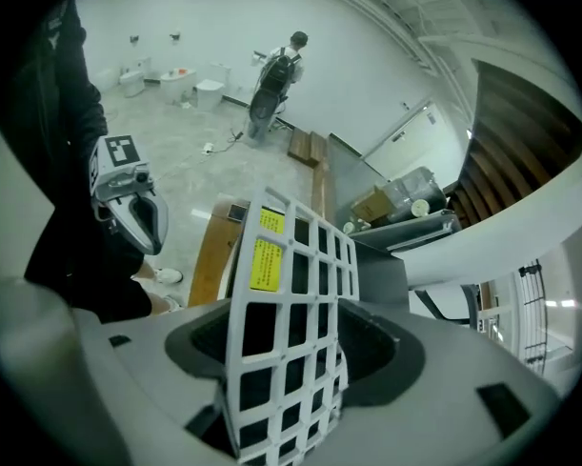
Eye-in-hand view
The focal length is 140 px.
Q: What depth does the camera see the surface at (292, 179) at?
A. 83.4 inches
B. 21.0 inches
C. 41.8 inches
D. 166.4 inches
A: A.
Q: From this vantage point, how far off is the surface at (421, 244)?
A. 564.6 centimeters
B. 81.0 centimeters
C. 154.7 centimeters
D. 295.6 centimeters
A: B.
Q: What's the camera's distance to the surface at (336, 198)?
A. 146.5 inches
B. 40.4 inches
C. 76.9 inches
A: C.
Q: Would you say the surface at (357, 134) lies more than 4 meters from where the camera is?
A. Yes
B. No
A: B.
